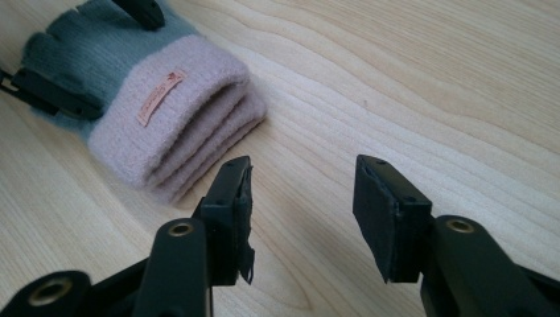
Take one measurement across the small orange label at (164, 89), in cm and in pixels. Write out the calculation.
True size ≈ 3.1 cm
Endpoints: (139, 120), (180, 70)
Size in the image = sqrt((180 - 139)^2 + (120 - 70)^2) = 65 px
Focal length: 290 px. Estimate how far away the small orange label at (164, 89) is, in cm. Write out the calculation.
Distance = focal length * true size / size in the image = 290 * 3.1 / 65 = 13.8 cm
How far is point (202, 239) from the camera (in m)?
0.06
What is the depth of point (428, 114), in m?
0.15
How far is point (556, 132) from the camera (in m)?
0.14
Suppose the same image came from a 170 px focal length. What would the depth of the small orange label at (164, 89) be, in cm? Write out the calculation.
Distance = focal length * true size / size in the image = 170 * 3.1 / 65 = 8.1 cm
